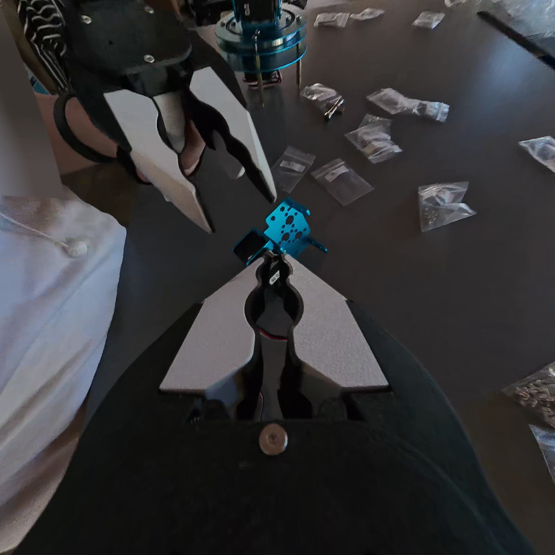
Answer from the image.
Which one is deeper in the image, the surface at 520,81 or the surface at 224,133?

Looks like the surface at 520,81.

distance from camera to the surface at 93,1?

It's roughly 14.8cm from the lens.

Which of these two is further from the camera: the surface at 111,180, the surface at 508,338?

The farther one is the surface at 111,180.

